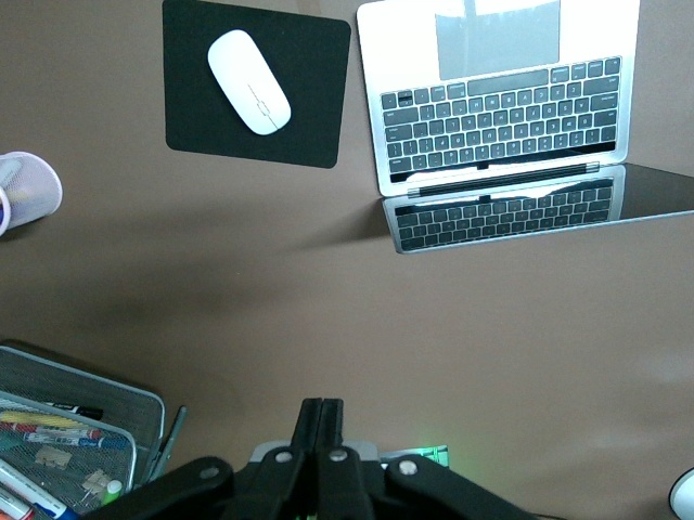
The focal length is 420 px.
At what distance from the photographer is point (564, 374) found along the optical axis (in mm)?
618

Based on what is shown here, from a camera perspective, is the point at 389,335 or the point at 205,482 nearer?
the point at 205,482

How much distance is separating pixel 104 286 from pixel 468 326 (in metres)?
0.50

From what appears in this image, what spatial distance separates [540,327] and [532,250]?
118 millimetres

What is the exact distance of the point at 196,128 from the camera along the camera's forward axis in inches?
19.49

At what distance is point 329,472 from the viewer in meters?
0.11

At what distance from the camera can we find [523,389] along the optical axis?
2.059 ft

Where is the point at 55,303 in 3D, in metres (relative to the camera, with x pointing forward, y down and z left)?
(0.576, 0.054, 0.407)

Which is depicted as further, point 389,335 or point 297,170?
point 389,335

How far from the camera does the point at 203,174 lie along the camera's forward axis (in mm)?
515

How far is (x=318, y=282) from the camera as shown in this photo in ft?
1.85

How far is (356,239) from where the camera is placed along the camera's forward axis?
21.46 inches

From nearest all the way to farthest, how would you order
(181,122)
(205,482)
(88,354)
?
(205,482) → (181,122) → (88,354)

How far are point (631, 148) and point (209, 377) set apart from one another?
64.0 cm

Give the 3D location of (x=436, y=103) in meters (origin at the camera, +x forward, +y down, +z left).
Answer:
(0.481, -0.185, -0.099)

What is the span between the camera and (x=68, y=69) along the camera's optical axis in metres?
0.47

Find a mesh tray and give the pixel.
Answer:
(65, 434)

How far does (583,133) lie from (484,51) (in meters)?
0.16
